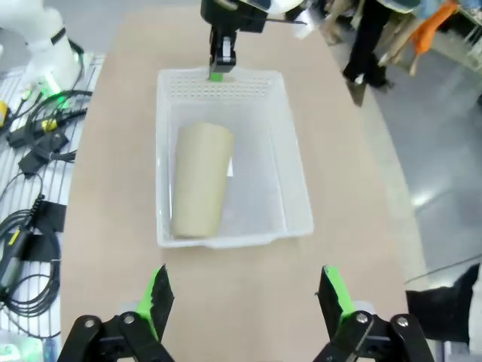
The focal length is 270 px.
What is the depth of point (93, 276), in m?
0.355
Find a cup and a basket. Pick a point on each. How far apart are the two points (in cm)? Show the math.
Cup: at (199, 180), depth ≈ 36.0 cm
Basket: at (299, 192), depth ≈ 40.1 cm
Gap in the image plane ≈ 14.2 cm
Depth gap = 40.1 − 36.0 = 4.1 cm
Total distance = √(gap in the image plane² + depth gap²) = √(14.2² + 4.1²) = 14.8 cm
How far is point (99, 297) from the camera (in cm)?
34.5
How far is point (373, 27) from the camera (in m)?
1.409
